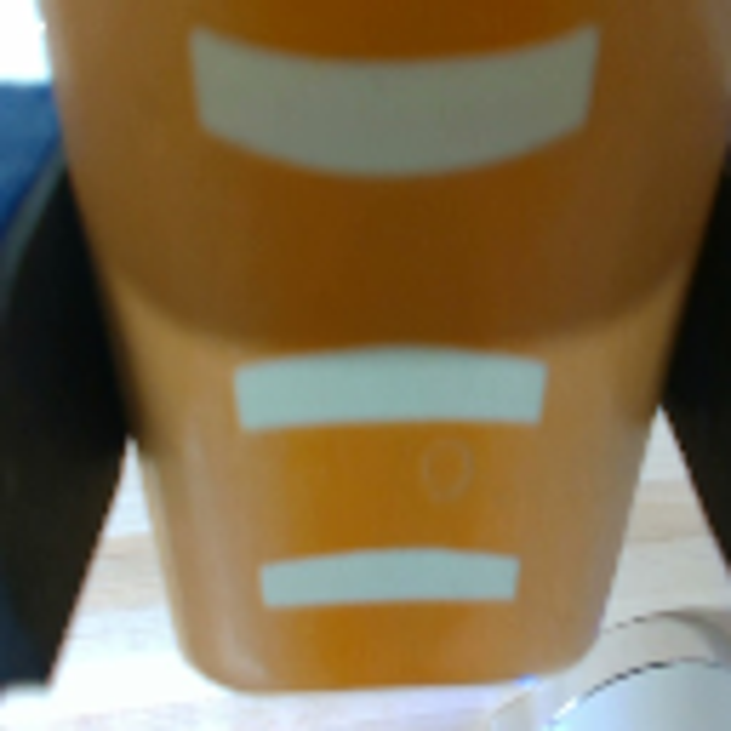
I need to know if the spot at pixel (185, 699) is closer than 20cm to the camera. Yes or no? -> no
